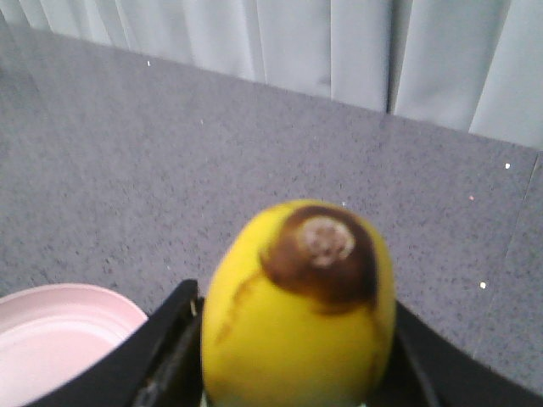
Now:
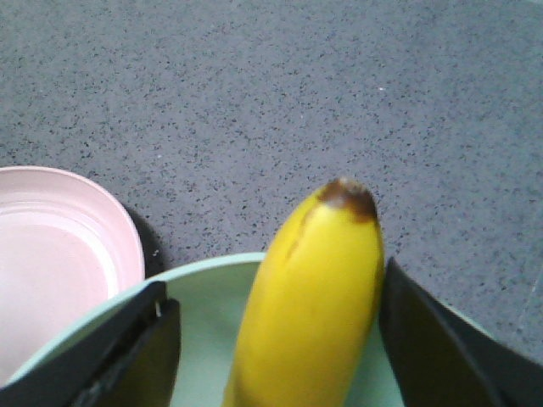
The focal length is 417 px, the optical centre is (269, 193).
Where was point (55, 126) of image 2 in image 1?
[80, 248]
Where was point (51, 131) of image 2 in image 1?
[77, 252]
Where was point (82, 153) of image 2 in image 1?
[104, 269]
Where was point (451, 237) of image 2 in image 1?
hidden
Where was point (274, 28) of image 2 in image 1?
[256, 158]
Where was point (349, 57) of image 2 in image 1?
[316, 179]
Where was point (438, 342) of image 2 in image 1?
on the gripper
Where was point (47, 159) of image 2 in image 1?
[74, 276]
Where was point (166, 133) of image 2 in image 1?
[174, 248]
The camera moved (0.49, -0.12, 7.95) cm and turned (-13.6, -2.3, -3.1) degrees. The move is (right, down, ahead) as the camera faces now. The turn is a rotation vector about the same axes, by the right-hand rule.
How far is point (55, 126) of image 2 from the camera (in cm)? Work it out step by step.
Match in image 1: (80, 248)
Lens distortion: small
Without the rotation = (80, 248) rotated by (13.6, 2.3, 3.1) degrees = (100, 139)
Parallax in x = 100 - 55 = 45 px
Pixels from centre = 100 - 269 = -169 px
Depth = (focal length * move right - pixels from centre * move ahead) / parallax = (417 * 0.49 - (-169) * 7.95) / 45 = (204.33 - (-1343.55)) / 45 = 1547.88 / 45 = 34.4 cm
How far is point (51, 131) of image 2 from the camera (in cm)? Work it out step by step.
Match in image 1: (77, 252)
Lens distortion: small
Without the rotation = (77, 252) rotated by (13.6, 2.3, 3.1) degrees = (97, 143)
Parallax in x = 97 - 51 = 46 px
Pixels from centre = 97 - 269 = -172 px
Depth = (focal length * move right - pixels from centre * move ahead) / parallax = (417 * 0.49 - (-172) * 7.95) / 46 = (204.33 - (-1367.4)) / 46 = 1571.73 / 46 = 34.2 cm
